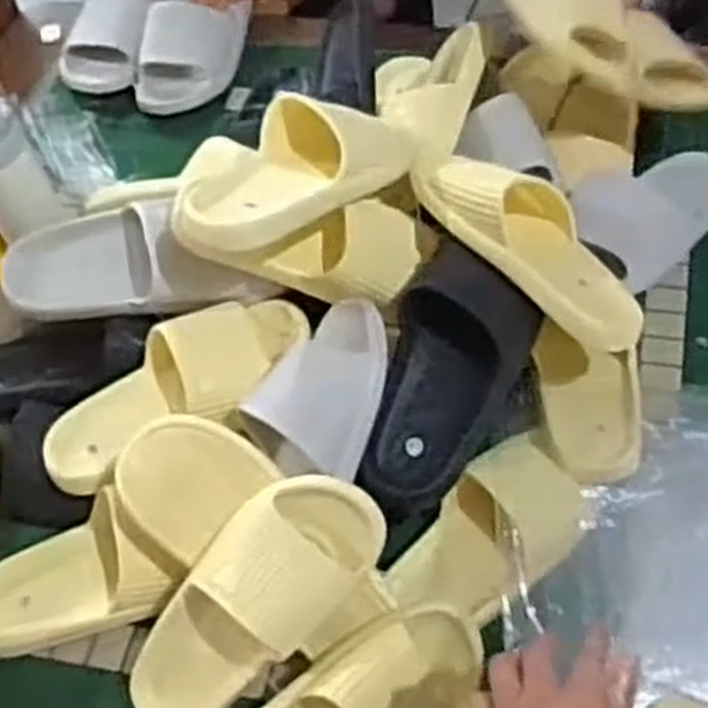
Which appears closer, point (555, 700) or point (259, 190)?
point (555, 700)

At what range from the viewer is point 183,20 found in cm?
116.2

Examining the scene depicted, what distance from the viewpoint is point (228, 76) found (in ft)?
3.85

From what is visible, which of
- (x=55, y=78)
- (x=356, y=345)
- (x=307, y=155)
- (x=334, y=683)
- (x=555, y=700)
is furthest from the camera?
(x=55, y=78)

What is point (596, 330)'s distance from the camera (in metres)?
0.79

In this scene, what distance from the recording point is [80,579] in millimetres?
846

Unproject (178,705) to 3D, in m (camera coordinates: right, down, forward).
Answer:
(-0.130, 0.261, 0.760)

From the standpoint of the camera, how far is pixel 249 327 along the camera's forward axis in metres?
0.86

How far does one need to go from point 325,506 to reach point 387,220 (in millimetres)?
271

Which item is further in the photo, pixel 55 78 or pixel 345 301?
pixel 55 78

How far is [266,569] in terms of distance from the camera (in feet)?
2.31

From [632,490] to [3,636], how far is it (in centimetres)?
51.3

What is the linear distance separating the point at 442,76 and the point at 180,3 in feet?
1.13

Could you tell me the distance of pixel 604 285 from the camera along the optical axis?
2.650 ft

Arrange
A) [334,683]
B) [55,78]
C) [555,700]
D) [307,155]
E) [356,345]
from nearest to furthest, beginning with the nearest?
[555,700] → [334,683] → [356,345] → [307,155] → [55,78]

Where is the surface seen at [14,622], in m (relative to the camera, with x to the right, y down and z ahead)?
(-0.271, 0.215, 0.828)

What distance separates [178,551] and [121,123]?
56.4 centimetres

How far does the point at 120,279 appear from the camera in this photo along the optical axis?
90.6 cm

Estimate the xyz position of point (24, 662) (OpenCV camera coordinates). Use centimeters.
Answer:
(-26.0, 24.4, 81.6)

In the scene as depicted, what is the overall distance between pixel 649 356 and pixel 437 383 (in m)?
0.22

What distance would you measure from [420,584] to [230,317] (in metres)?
0.27

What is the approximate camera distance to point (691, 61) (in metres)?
0.89
